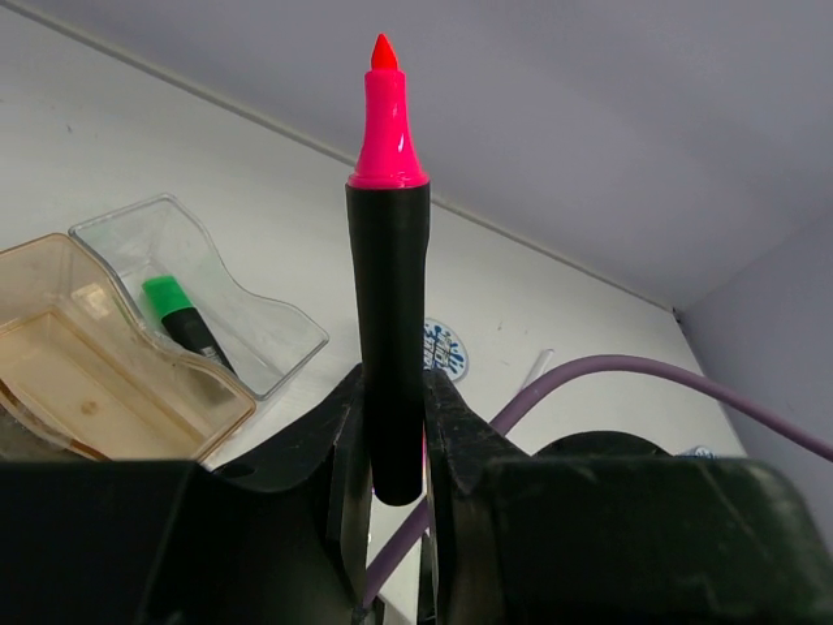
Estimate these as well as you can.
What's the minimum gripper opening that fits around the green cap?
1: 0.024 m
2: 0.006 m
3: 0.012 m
1
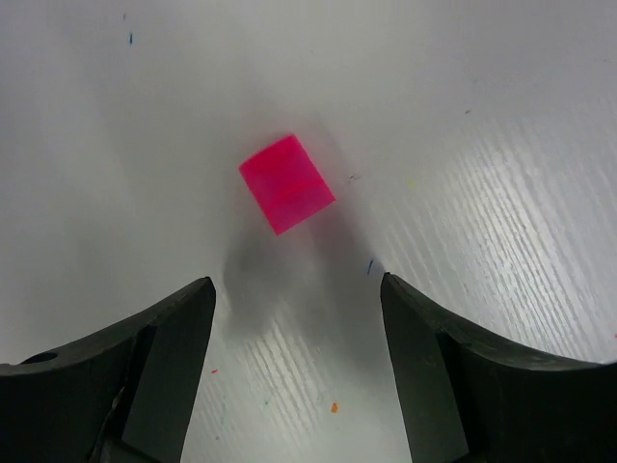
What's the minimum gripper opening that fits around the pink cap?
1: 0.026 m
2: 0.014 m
1
